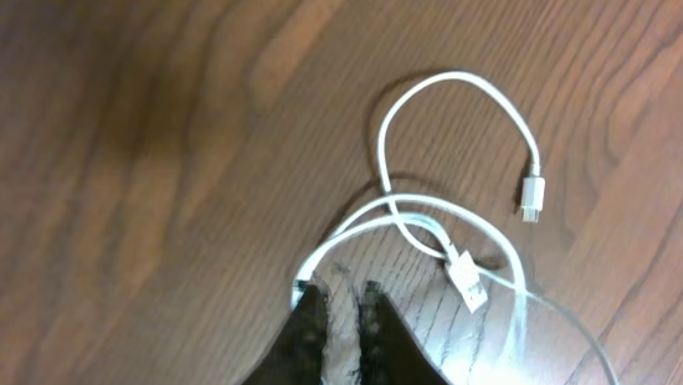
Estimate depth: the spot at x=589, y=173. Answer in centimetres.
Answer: 22.9 cm.
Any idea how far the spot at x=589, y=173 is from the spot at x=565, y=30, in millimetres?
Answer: I'd say 82 mm.
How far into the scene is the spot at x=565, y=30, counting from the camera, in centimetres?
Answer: I'd say 22.7 cm.
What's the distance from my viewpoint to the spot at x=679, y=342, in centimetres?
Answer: Depth: 24.0 cm.
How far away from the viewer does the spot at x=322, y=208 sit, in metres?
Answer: Roughly 0.203 m.
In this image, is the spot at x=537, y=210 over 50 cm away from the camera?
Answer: no
